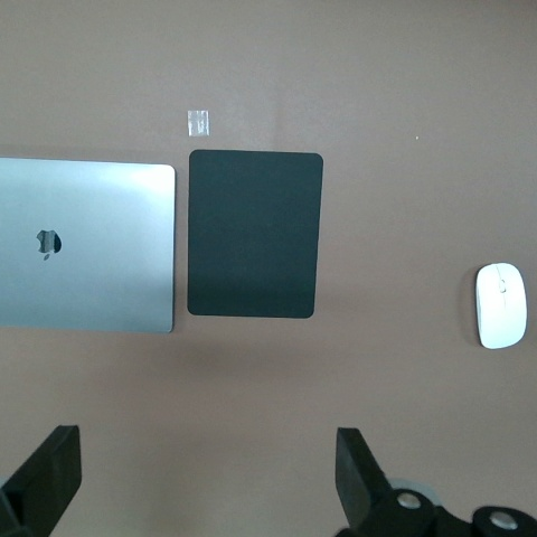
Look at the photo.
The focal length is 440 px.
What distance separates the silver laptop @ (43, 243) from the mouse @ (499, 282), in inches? That's roughly 22.5 in.
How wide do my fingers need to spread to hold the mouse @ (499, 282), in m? Probably around 0.063 m.
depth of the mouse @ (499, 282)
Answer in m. I'd say 0.538 m.
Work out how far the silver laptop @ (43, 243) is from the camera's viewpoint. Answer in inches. About 21.1 in from the camera.
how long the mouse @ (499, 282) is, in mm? That's around 110 mm.
